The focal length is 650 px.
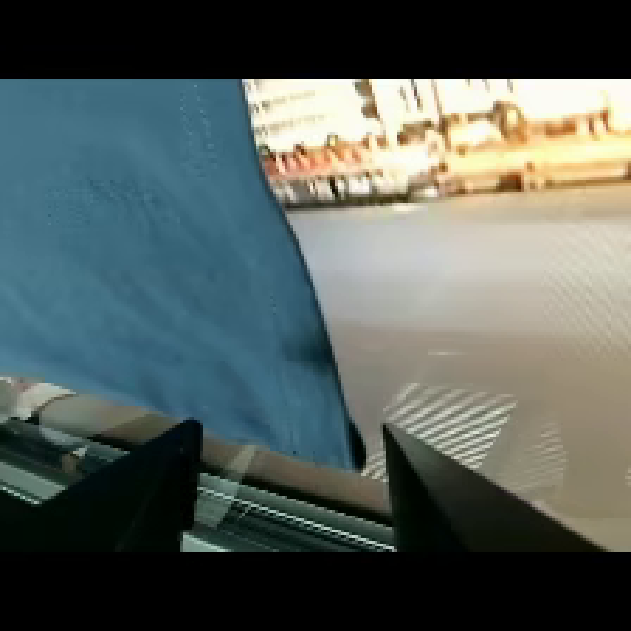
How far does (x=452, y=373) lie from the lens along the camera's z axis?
16.7 cm

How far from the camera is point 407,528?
14.3 centimetres

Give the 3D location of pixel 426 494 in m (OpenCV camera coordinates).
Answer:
(0.030, 0.028, 0.127)

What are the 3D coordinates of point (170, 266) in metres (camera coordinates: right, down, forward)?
(-0.031, -0.026, 0.196)

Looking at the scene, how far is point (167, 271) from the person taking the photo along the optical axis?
0.198 meters

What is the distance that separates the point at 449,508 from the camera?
11.6 centimetres

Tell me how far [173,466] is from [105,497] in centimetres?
2.4

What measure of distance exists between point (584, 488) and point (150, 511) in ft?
0.357

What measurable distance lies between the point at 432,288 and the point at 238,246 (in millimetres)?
53

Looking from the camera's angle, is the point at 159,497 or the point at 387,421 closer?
the point at 159,497

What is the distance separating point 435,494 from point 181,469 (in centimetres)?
5.7

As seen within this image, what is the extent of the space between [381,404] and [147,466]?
80mm

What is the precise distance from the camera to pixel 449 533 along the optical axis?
0.381 feet

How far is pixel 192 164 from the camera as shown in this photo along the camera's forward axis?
16.5 cm

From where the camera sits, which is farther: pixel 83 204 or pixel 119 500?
pixel 83 204

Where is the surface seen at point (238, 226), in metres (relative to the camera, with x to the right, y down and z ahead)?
(-0.009, -0.033, 0.170)

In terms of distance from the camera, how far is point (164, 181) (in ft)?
0.573

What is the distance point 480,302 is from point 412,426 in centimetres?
5.0

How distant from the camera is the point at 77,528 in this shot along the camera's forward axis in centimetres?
10.6

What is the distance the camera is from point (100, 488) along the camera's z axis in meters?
0.121

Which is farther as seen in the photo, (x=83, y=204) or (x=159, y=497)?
(x=83, y=204)
